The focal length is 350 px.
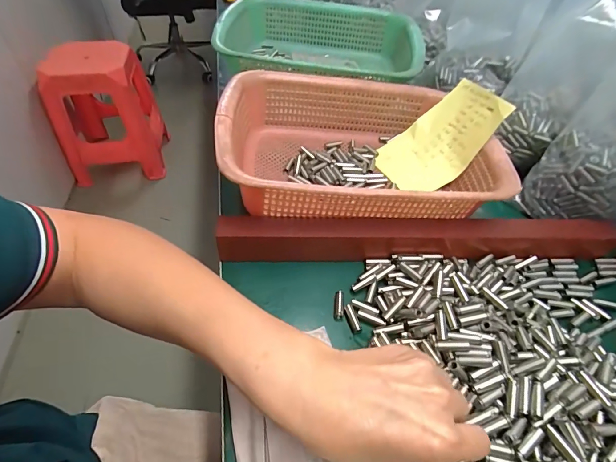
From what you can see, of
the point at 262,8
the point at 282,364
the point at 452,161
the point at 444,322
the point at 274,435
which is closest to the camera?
the point at 282,364

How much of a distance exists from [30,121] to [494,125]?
1591 mm

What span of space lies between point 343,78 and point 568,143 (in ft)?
0.875

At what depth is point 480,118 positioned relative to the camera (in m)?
0.404

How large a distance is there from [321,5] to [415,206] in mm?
449

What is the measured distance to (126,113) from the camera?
1339mm

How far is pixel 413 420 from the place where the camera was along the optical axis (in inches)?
7.13

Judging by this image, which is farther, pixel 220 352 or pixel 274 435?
pixel 274 435

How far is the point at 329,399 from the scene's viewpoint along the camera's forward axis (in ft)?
0.604

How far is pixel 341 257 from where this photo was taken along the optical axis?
345 mm

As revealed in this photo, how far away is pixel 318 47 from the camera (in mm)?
637

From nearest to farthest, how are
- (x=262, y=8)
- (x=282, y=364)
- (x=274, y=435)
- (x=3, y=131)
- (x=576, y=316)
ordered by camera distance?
1. (x=282, y=364)
2. (x=274, y=435)
3. (x=576, y=316)
4. (x=262, y=8)
5. (x=3, y=131)

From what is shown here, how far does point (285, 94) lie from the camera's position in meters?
0.449

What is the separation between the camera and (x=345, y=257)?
1.133ft

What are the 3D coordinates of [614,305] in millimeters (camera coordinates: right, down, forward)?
(286, 70, 328)

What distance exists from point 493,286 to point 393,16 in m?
0.480

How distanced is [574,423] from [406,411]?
14.8cm

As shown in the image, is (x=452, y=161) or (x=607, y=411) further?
(x=452, y=161)

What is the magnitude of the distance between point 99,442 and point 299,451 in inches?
9.84

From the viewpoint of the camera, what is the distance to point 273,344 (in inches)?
8.06

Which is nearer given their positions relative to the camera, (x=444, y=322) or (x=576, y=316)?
(x=444, y=322)

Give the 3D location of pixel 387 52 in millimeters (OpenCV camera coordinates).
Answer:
(140, -314, 617)

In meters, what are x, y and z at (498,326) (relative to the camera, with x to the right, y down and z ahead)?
(0.157, 0.079, 0.290)
